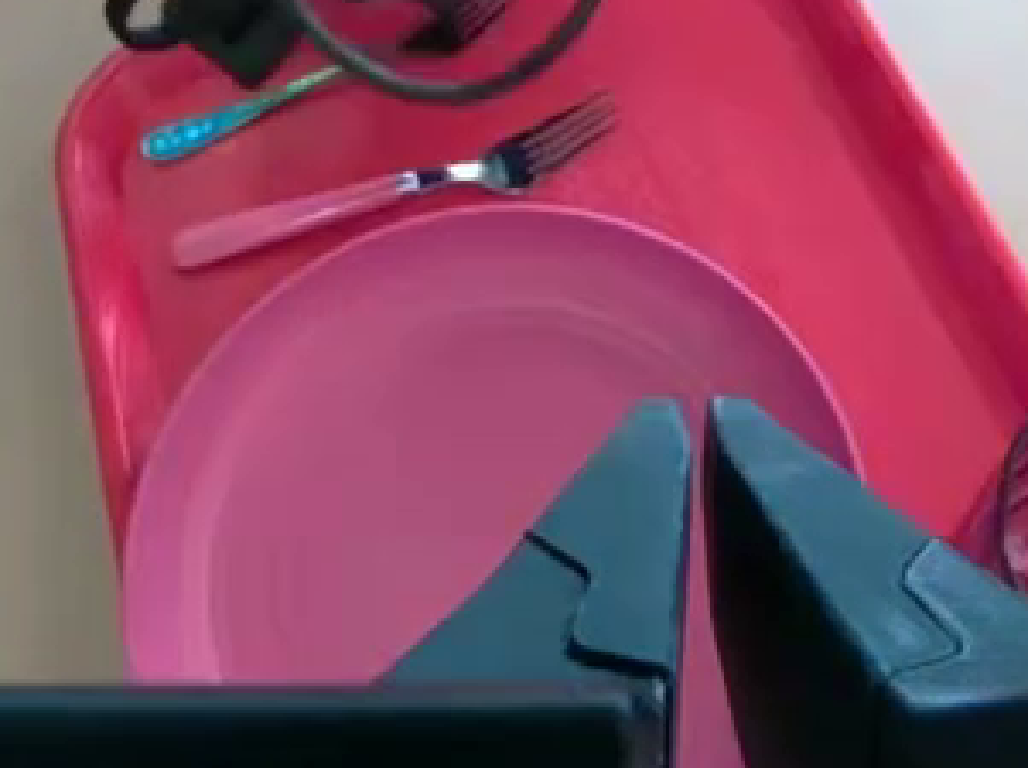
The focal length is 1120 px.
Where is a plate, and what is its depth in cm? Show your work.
Position in the image: (397, 407)
Edge pixels: (125, 562), (746, 294)
Apparent size = sqrt((746 - 125)^2 + (562 - 294)^2) = 676 px
Real size ≈ 23.7 cm
Depth = focal length * real size / apparent size = 1120 * 23.7 / 676 = 39.3 cm
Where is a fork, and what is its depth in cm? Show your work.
Position in the image: (558, 138)
Edge pixels: (179, 266), (609, 128)
Apparent size = sqrt((609 - 179)^2 + (266 - 128)^2) = 452 px
Real size ≈ 19.1 cm
Depth = focal length * real size / apparent size = 1120 * 19.1 / 452 = 47.3 cm
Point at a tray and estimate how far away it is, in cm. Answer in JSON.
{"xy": [776, 162], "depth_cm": 48.7}
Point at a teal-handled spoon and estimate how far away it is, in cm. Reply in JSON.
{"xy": [192, 134], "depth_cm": 49.2}
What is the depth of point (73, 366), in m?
0.445
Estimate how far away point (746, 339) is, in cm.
41.4
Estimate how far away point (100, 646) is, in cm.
39.3
